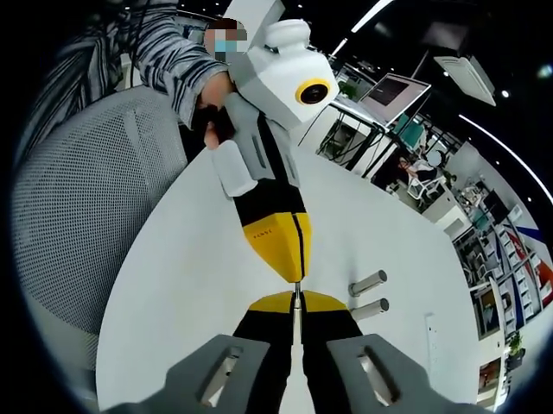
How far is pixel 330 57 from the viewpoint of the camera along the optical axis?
3.19 meters

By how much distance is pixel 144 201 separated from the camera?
21.4 centimetres

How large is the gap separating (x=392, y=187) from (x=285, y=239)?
2648 mm

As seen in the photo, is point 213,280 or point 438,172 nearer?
point 213,280

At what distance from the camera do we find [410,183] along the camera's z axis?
78.88 inches

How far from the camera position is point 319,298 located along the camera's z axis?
9.9 centimetres

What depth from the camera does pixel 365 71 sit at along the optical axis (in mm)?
3399

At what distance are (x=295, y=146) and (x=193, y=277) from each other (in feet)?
1.43

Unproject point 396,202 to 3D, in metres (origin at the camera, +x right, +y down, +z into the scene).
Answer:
(0.396, -0.033, 0.586)

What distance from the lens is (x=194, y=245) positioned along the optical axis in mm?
212

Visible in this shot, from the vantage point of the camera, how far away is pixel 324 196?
399 millimetres

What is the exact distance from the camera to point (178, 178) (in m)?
0.26

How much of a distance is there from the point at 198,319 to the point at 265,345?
153 millimetres

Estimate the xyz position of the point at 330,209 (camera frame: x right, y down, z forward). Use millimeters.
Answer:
(90, -4, 378)

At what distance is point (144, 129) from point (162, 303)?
0.23m

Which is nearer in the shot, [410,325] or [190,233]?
[190,233]

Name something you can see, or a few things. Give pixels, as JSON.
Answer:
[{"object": "cotter pin", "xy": [297, 294]}]

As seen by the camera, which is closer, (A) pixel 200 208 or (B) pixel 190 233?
(B) pixel 190 233
